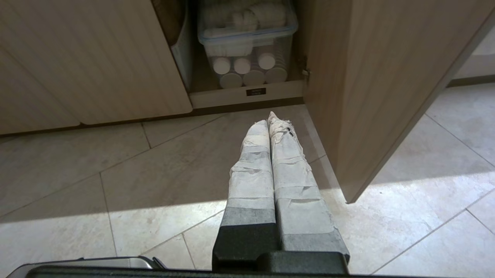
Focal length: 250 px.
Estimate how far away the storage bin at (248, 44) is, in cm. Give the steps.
Actual size ≈ 27.2 cm
Endpoints: (202, 44), (291, 44)
Size in pixels = 291 − 202 = 89 px
Distance = focal length × actual size / size in pixels = 250 × 27.2 / 89 = 76.4 cm
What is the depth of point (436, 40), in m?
0.298
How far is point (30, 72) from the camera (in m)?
0.704
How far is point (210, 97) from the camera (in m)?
0.893
